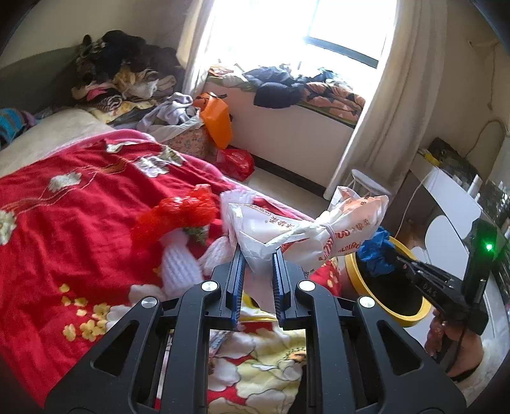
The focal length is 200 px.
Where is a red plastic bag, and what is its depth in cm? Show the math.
Location: (236, 164)
Edges: (216, 157), (253, 169)
Apparent size = sqrt((253 - 216)^2 + (169 - 157)^2) = 39 px
True size: about 32.3 cm
Distance from the camera = focal length * true size / apparent size = 200 * 32.3 / 39 = 165.6 cm
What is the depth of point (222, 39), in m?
1.495
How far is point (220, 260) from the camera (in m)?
0.259
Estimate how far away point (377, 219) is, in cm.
15.1
